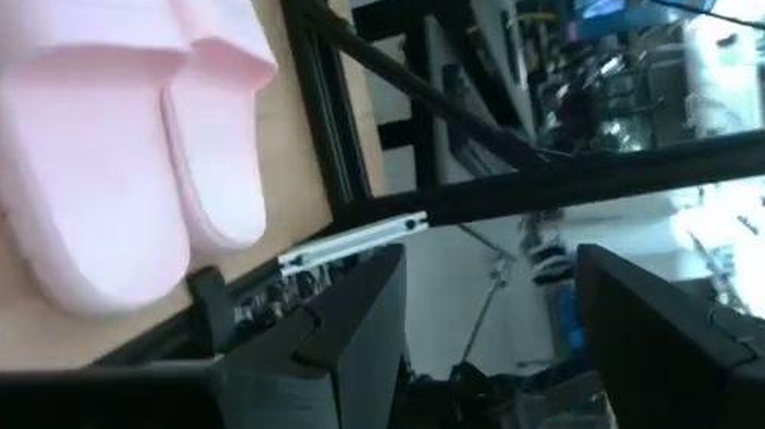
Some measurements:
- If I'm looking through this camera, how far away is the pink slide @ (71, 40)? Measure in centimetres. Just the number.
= 22.0
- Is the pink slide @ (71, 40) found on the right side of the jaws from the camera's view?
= no
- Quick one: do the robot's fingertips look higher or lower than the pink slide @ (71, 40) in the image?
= lower
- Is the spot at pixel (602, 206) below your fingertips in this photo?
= no
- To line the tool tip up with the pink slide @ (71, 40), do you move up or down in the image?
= up
